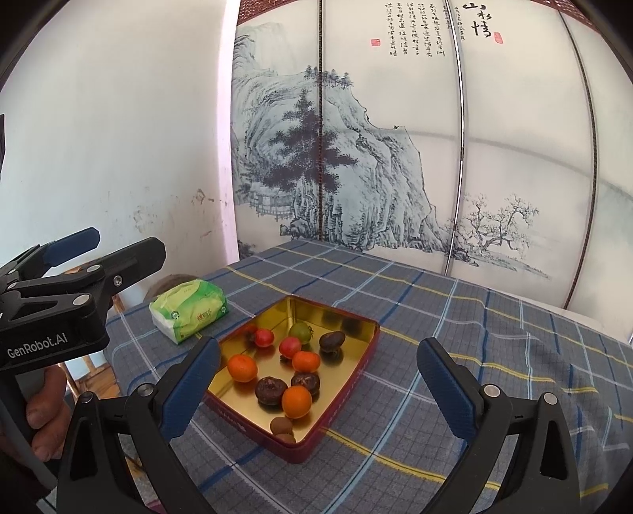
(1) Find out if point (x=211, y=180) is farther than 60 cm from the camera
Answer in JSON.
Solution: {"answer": true}
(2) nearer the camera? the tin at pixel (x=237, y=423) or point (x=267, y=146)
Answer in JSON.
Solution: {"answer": "tin at pixel (x=237, y=423)"}
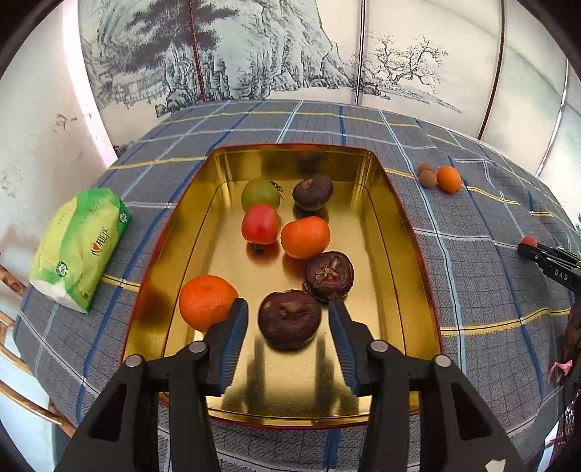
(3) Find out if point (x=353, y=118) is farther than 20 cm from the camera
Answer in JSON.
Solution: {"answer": true}
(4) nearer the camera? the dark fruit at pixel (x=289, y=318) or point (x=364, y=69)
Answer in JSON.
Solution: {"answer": "dark fruit at pixel (x=289, y=318)"}
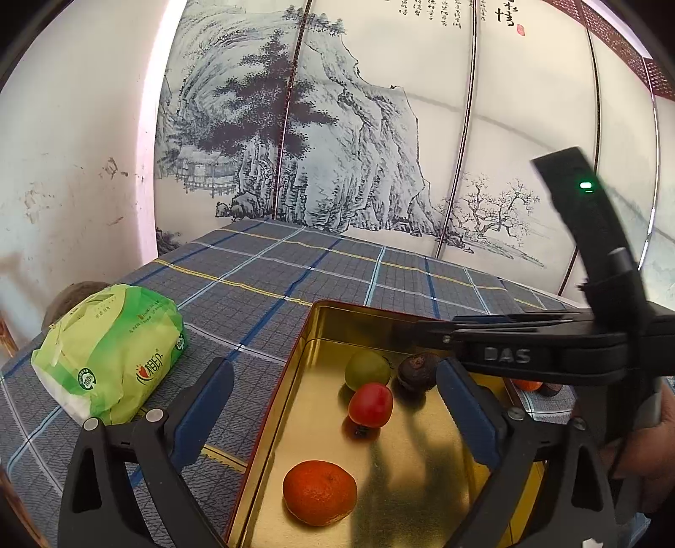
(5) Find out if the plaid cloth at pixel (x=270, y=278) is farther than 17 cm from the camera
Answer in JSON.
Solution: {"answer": true}
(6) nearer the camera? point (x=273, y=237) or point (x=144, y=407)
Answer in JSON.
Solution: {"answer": "point (x=144, y=407)"}
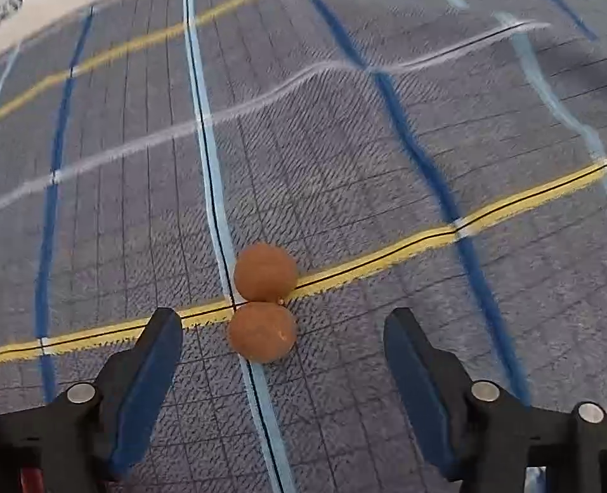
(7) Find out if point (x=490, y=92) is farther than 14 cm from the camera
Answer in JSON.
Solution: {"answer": true}
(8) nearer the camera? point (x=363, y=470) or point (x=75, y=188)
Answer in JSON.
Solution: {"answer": "point (x=363, y=470)"}
